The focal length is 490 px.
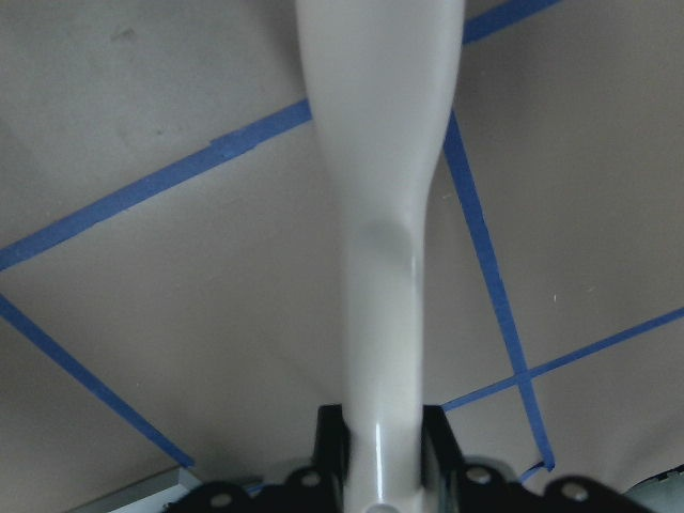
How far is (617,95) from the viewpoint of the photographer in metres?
0.243

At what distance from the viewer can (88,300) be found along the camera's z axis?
25.6 cm

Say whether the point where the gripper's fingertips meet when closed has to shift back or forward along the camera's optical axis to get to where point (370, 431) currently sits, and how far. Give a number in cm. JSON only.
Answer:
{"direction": "back", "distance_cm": 2.6}

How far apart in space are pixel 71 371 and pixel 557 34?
0.307m

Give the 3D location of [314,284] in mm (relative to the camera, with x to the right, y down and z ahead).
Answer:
(-19, 18, 276)

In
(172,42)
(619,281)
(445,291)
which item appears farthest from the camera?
(619,281)

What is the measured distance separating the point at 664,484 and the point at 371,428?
49.0 cm

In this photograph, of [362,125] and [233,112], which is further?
[233,112]

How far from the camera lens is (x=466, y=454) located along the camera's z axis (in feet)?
1.314

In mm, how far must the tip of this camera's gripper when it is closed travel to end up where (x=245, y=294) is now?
136

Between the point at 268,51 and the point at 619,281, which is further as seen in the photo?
the point at 619,281

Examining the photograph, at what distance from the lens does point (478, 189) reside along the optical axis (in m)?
0.260

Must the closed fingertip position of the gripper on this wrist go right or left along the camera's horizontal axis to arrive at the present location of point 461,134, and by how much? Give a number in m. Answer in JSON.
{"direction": "right", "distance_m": 0.044}

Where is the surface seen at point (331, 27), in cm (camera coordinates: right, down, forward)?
(-0.4, -5.2, 11.3)

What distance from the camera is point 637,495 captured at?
47.9 centimetres

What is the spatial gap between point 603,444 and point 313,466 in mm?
410

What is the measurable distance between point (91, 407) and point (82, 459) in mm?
52

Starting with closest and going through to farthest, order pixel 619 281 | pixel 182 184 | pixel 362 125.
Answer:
pixel 362 125 < pixel 182 184 < pixel 619 281

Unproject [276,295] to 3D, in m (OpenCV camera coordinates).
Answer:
(-0.040, 0.024, 0.275)

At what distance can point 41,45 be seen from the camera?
0.187 m

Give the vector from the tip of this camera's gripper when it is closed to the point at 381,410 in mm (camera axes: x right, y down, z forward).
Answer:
(-2, -18, -27)

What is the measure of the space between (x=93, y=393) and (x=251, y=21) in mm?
230

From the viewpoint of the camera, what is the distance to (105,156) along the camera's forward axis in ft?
0.707

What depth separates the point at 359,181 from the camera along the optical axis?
0.400ft

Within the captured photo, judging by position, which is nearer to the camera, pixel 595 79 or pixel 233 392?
pixel 595 79

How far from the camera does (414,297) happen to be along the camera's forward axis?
0.424 feet

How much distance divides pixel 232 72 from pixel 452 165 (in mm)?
114
